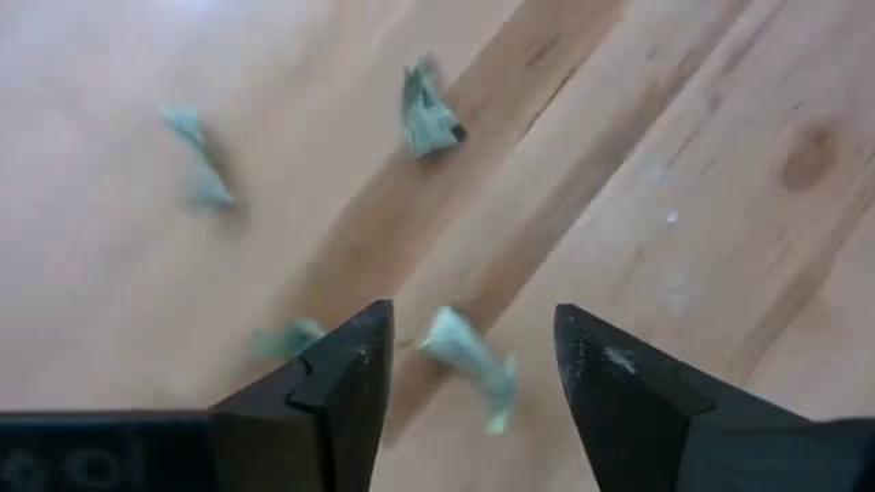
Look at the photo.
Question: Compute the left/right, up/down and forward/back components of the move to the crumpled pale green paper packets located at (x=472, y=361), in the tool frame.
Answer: 3 millimeters right / 57 millimeters down / 71 millimeters forward.

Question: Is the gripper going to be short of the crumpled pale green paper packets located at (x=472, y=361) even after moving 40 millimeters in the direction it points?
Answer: Yes.

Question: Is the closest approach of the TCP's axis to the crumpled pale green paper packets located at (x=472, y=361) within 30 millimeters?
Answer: No.

